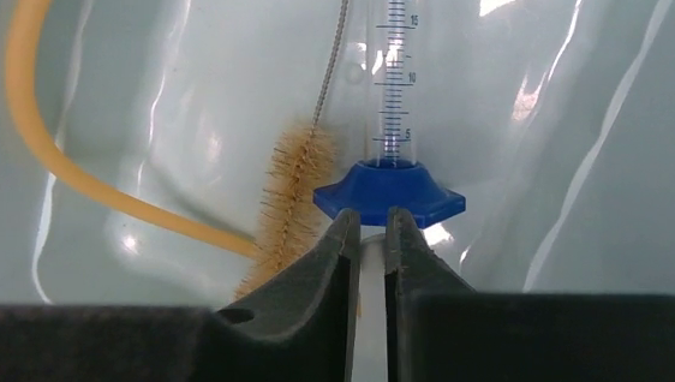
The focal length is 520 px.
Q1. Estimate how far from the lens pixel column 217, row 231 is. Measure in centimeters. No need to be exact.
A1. Depth: 24 cm.

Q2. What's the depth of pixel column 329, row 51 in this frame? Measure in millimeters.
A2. 210 mm, roughly.

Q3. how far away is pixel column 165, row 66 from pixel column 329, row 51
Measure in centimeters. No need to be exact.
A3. It's about 7 cm.

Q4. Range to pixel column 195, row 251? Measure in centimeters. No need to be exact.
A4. I'd say 25 cm.

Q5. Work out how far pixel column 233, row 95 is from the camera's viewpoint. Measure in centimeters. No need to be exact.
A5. I'd say 22 cm.

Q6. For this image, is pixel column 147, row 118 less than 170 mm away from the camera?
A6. No.

